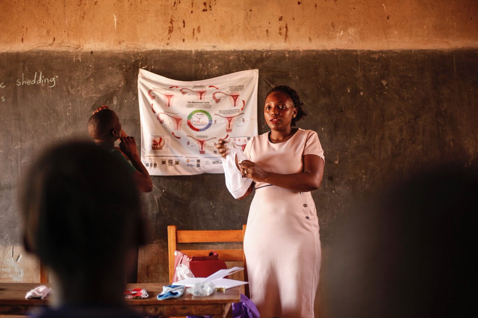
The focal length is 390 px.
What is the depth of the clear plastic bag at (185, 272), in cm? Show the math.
Edge pixels: (176, 274), (193, 274)
Real span ≈ 10.3 cm
Span in the image = 193 - 176 = 17 px
Depth = focal length × real span / span in the image = 390 × 10.3 / 17 = 236.3 cm
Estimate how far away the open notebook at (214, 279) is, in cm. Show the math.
Edge pixels: (172, 284), (242, 267)
Real span ≈ 32.8 cm
Span in the image = √((242 - 172)² + (284 - 267)²) = 72 px
Depth = focal length × real span / span in the image = 390 × 32.8 / 72 = 177.7 cm
